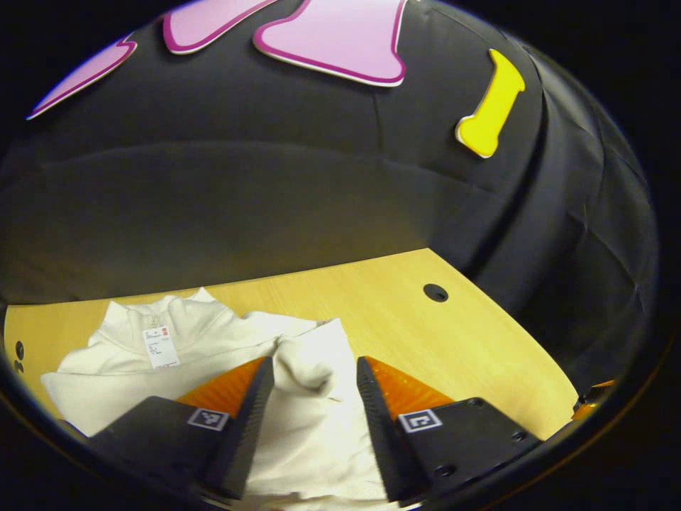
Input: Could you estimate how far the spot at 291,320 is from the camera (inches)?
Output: approx. 10.9in
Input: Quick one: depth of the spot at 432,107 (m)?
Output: approx. 0.193m
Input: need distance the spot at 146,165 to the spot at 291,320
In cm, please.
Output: approx. 25.5cm
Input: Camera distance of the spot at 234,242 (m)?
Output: approx. 0.233m
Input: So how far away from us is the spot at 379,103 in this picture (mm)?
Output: approx. 167mm
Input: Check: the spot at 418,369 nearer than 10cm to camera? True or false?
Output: false
